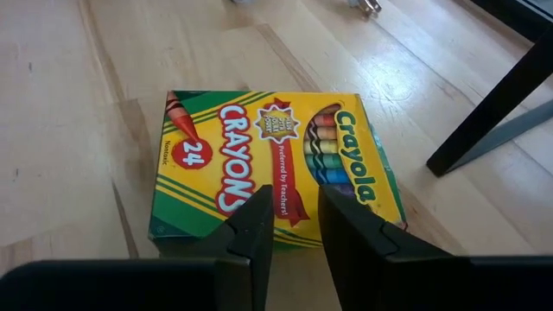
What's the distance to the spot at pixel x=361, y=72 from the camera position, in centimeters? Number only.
19.5
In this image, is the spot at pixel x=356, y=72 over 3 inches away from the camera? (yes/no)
yes
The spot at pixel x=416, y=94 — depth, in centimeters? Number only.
19.2
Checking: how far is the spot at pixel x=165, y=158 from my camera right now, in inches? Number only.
4.3
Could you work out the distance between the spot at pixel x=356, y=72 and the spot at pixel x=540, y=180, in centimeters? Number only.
12.8
